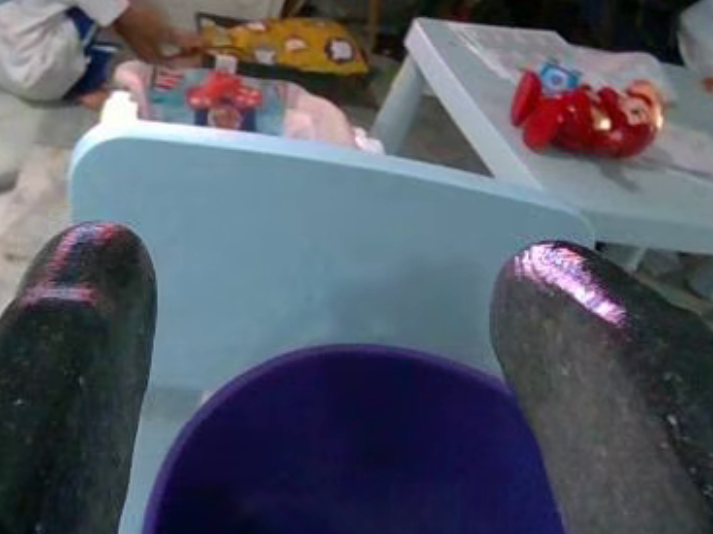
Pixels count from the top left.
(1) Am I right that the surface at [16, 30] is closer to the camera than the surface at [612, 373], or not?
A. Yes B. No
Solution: B.
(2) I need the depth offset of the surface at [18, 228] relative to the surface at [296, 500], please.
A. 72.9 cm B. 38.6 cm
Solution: A.
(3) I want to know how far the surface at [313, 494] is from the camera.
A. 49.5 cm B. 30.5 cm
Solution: A.
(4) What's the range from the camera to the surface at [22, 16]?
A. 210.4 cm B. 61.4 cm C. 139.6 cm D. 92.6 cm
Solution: C.
